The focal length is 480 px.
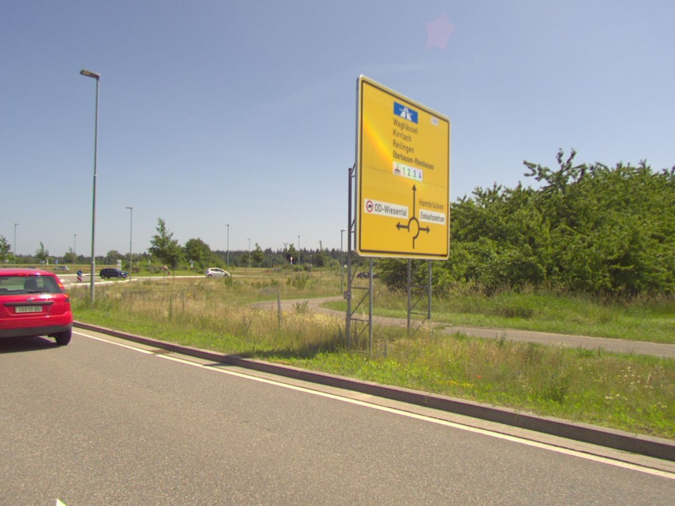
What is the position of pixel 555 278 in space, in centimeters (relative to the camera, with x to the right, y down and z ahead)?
(956, 106, 2178)

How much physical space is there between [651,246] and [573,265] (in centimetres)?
442

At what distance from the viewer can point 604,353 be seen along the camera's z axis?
9.79m

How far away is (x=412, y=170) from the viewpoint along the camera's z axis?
9413 millimetres

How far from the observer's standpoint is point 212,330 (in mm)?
11159

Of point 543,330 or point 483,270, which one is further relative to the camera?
point 483,270

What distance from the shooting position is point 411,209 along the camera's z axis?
31.3 feet

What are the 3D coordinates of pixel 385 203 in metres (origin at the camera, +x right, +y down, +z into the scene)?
(0.86, -0.88, 8.85)

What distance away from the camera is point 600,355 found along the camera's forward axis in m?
9.83

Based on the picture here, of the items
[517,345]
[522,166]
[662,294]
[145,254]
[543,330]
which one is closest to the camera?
[517,345]

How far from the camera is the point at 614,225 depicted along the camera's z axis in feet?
68.6

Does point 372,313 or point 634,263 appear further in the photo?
point 634,263

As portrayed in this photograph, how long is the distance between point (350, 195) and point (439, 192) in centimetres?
231

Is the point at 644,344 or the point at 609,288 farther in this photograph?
the point at 609,288

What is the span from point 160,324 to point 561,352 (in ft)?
32.6

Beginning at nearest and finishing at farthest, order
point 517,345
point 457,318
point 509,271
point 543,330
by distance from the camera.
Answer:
1. point 517,345
2. point 543,330
3. point 457,318
4. point 509,271

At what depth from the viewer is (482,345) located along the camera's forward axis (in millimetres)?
11092

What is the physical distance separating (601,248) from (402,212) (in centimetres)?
1336

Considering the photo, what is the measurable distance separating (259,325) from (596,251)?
1416 cm

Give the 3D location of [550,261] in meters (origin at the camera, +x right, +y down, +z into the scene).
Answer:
(8.38, 0.34, 19.58)

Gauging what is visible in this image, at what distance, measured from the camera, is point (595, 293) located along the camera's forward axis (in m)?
18.7

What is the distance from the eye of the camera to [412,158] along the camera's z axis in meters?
9.44

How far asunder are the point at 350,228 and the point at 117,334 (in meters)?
5.92
